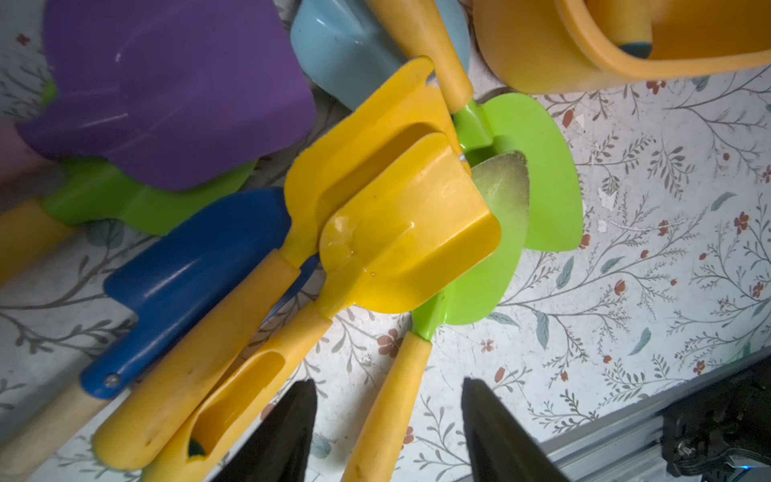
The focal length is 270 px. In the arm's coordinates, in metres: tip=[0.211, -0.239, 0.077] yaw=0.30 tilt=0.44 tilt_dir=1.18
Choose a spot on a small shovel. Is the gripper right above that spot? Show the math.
Small shovel: at (172, 283)
Spot straight below the gripper: (354, 320)
Gap right in the image: about -0.082 m
Gap up in the image: about 0.030 m
Image right, in the arm's axes = (cos(yaw), sin(yaw)) = (cos(0.30), sin(0.30)) = (0.955, 0.296)
Image up, in the arm's axes = (-sin(yaw), cos(yaw)) = (-0.296, 0.955)
Move = gap right * image right + gap up * image up = -0.082 * (0.955, 0.296) + 0.030 * (-0.296, 0.955) = (-0.087, 0.004) m
Goal = tip + move = (0.211, -0.239) + (-0.087, 0.004) = (0.124, -0.235) m
Length of the move = sqrt((-0.087)^2 + 0.004^2) = 0.087 m
Lined up (within 0.02 m)? 0.087 >= 0.02, so no
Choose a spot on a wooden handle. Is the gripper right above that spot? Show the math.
Wooden handle: at (381, 437)
Spot straight below the gripper: (354, 320)
Gap right in the image: about 0.008 m
Gap up in the image: about -0.048 m
Image right, in the arm's axes = (cos(yaw), sin(yaw)) = (cos(0.30), sin(0.30)) = (0.955, 0.296)
Image up, in the arm's axes = (-sin(yaw), cos(yaw)) = (-0.296, 0.955)
Move = gap right * image right + gap up * image up = 0.008 * (0.955, 0.296) + (-0.048) * (-0.296, 0.955) = (0.022, -0.043) m
Goal = tip + move = (0.211, -0.239) + (0.022, -0.043) = (0.233, -0.282) m
Length of the move = sqrt(0.022^2 + (-0.043)^2) = 0.048 m
Lined up (within 0.02 m)? 0.048 >= 0.02, so no
